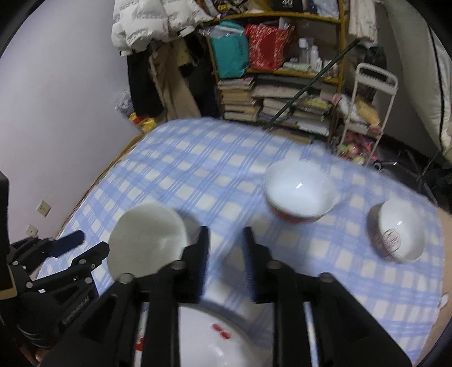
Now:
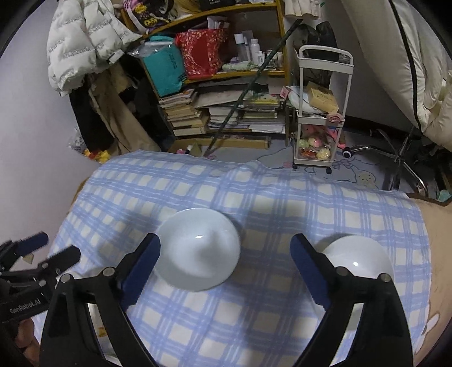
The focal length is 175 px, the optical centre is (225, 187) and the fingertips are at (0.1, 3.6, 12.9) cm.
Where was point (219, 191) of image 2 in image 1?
[302, 156]
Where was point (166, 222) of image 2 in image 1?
[274, 165]
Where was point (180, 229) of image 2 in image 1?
[285, 175]
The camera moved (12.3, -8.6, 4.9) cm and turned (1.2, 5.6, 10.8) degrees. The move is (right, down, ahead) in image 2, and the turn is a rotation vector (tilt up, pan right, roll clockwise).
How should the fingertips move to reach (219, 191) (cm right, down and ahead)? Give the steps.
In image 1: (302, 156)
Lens distortion: too large to triangulate
Depth ≈ 29.4 cm
Right of the camera = (x − centre x) × depth / focal length = (219 − 225) × 29.4 / 175 = -1.0 cm
Down from the camera = (y − centre y) × depth / focal length = (191 − 187) × 29.4 / 175 = 0.7 cm
From the fingertips = (right, down, depth) − fingertips = (-1.0, 0.7, 29.4) − (0.1, 3.6, 12.9) = (-1.1, -2.9, 16.5) cm
If I closed now, would that point be between the fingertips? no
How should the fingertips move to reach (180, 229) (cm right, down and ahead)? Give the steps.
In image 1: (285, 175)
Lens distortion: small
Without the rotation = (285, 175) rotated by (-1.2, -5.6, -10.8) degrees = (264, 170)
Shift in x = 264 − 180 = 84 px
Pixels from centre = 264 − 225 = 39 px
Depth = (focal length × move right − pixels from centre × move ahead) / shift = (175 × 12.3 − 39 × 4.9) / 84 = (2152.5 − 191.1) / 84 = 1961.4 / 84 = 23.4 cm
Right of the camera ≈ -6.3 cm
Down from the camera ≈ 5.9 cm
From the fingertips = (right, down, depth) − fingertips = (-6.3, 5.9, 23.4) − (0.1, 3.6, 12.9) = (-6.4, 2.3, 10.5) cm
If I closed now, would that point be between the fingertips? no
